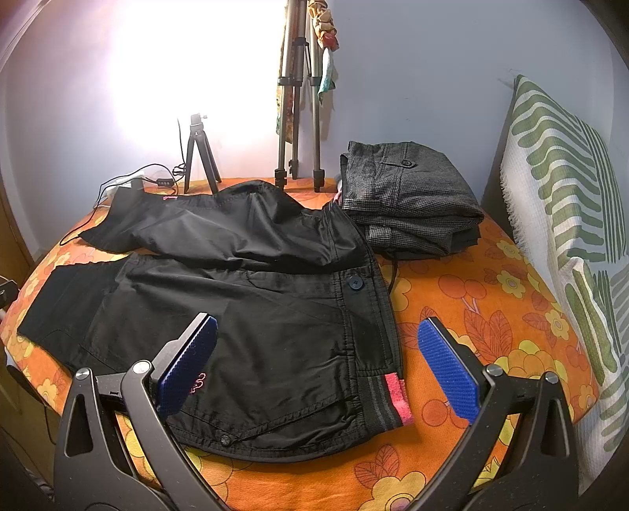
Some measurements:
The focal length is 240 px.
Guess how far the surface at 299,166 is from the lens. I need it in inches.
The surface at 299,166 sits about 21.6 inches away.
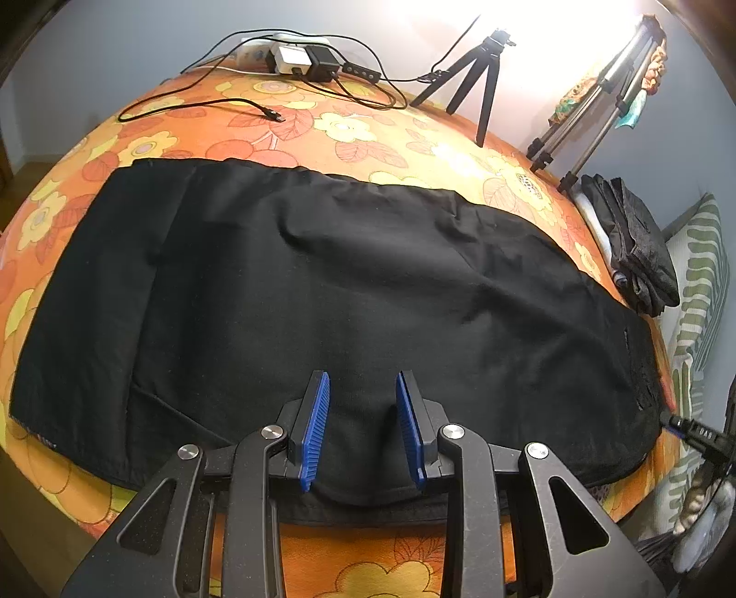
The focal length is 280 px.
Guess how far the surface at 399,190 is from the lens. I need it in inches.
The surface at 399,190 sits about 7.9 inches away.
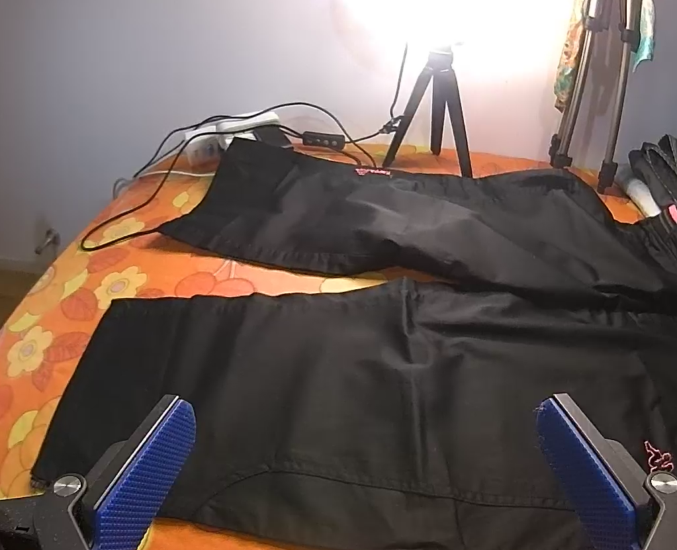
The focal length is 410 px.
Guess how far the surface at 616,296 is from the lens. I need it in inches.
The surface at 616,296 sits about 11.1 inches away.
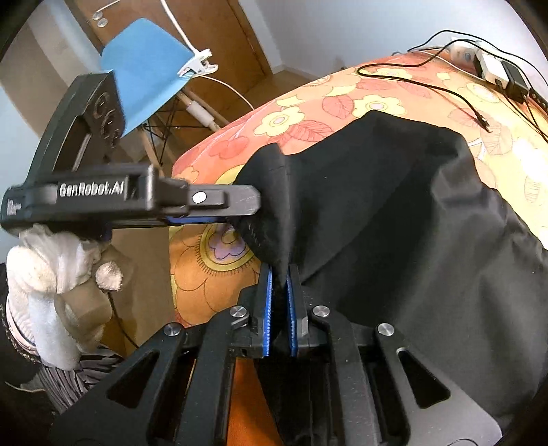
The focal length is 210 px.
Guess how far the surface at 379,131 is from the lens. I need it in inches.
The surface at 379,131 sits about 6.2 inches away.
